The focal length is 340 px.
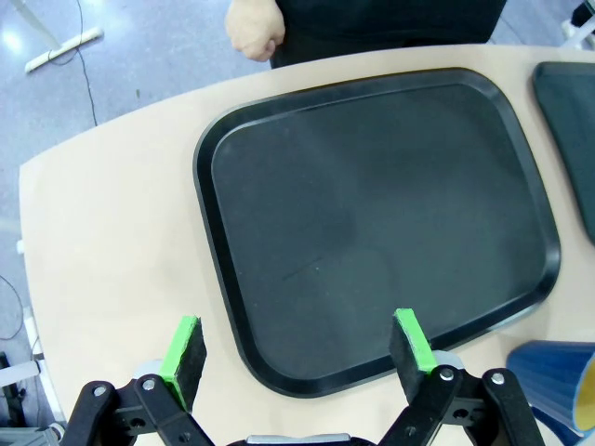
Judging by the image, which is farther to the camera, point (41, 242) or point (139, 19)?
point (139, 19)

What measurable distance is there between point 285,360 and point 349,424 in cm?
8.6

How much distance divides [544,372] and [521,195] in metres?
0.184

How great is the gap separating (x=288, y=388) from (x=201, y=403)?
0.270 ft

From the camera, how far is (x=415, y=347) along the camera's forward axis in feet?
0.358

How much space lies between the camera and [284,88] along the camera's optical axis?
313 millimetres

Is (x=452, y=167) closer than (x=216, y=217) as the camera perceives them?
No

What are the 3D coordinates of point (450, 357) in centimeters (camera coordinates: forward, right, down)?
(10.3, 5.3, 4.5)

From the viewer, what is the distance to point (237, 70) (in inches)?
48.65

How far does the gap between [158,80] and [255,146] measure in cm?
119.6

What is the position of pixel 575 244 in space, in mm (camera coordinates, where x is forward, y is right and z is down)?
(303, 332, 20)

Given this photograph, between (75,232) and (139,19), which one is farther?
(139,19)

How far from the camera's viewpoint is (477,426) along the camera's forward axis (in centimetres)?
8.6

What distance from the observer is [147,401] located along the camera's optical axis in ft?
0.275

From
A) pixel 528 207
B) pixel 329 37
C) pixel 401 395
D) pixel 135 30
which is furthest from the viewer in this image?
pixel 135 30

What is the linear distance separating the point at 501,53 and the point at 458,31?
102 mm

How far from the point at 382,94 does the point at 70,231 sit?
341 mm

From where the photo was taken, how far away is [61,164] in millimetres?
291

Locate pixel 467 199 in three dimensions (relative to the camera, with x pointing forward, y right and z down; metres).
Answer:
(0.300, 0.166, -0.028)

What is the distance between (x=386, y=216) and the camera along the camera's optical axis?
293mm

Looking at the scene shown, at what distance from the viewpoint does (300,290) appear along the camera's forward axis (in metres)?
0.280

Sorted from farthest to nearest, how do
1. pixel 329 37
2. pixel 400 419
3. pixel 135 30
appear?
pixel 135 30, pixel 329 37, pixel 400 419

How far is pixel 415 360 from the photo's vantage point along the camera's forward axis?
0.103 metres
